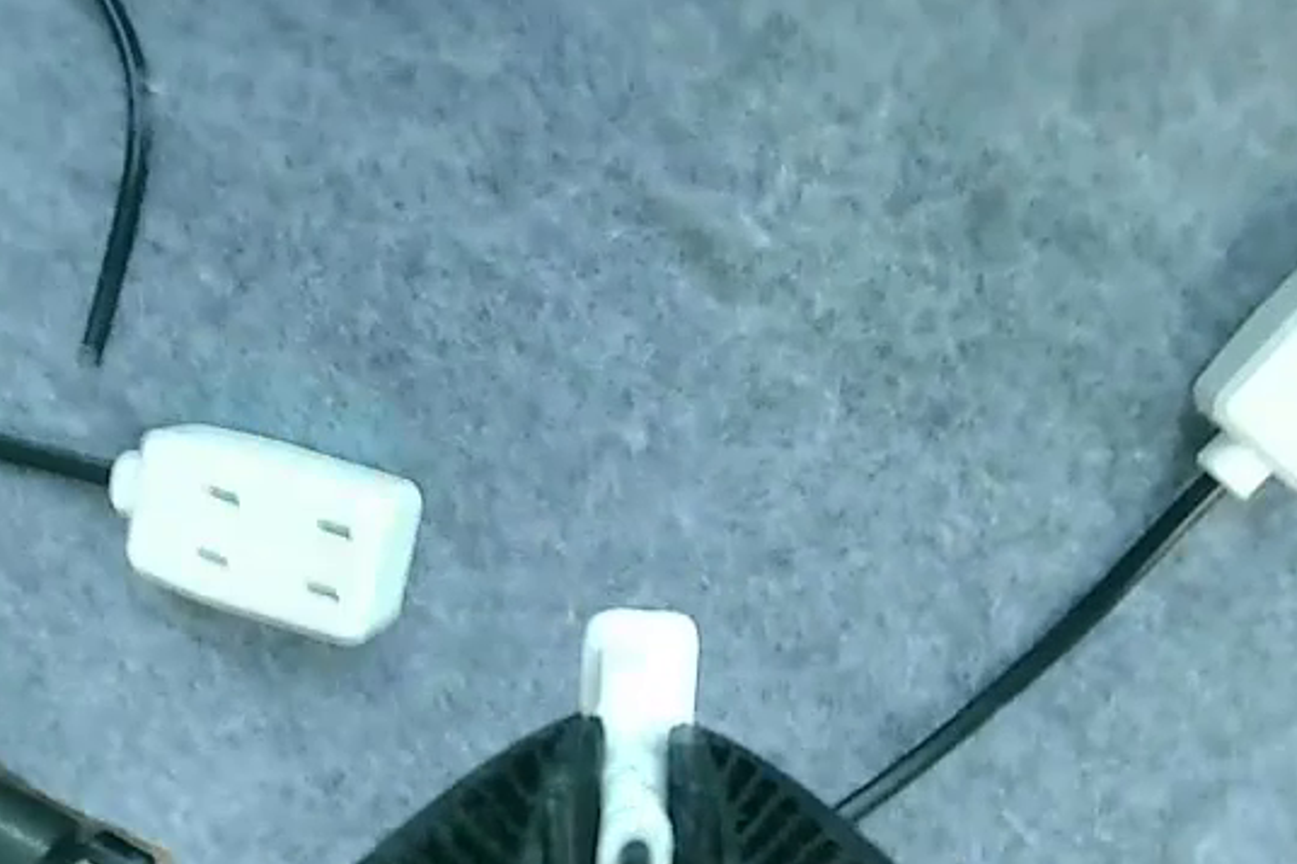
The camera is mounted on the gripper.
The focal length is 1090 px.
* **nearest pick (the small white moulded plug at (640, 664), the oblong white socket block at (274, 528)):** small white moulded plug
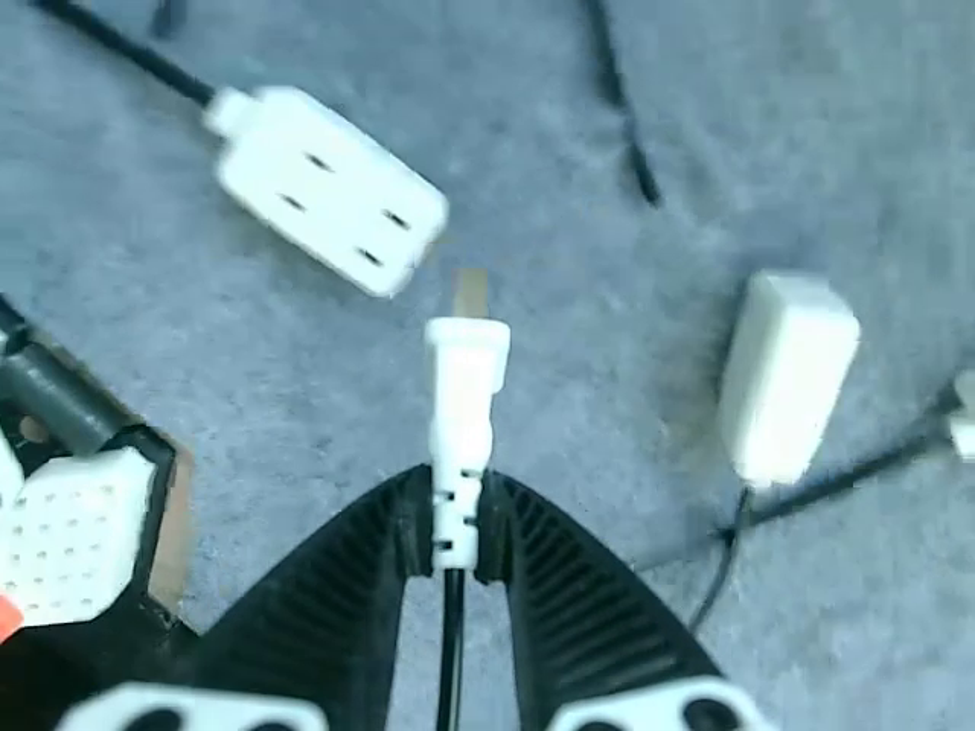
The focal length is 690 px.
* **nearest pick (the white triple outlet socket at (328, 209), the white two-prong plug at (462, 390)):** white two-prong plug
